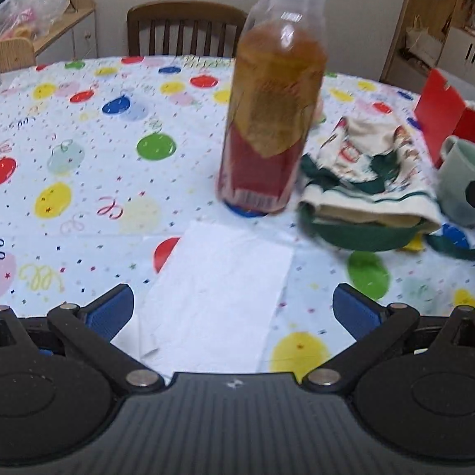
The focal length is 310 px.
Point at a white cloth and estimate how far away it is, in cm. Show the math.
Pixel: (208, 309)
Edge pixels: (152, 286), (269, 324)
Span in pixels = sqrt((269 - 152)^2 + (324 - 286)^2) = 123 px
Physical span ≈ 8.5 cm
Distance from the camera = focal length * physical span / span in pixels = 310 * 8.5 / 123 = 21.4 cm
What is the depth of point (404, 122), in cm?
46.6
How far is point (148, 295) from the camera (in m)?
0.20
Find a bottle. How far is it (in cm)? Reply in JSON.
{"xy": [281, 55], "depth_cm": 17.6}
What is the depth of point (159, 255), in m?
0.23
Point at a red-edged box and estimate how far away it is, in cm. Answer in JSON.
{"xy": [442, 113], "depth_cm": 37.8}
